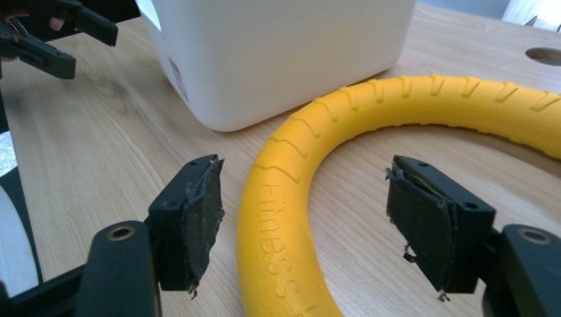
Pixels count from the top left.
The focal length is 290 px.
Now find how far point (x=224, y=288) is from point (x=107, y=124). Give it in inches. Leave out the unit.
8.4

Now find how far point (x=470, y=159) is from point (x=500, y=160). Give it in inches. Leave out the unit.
0.9

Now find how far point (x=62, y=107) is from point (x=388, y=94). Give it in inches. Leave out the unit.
13.2

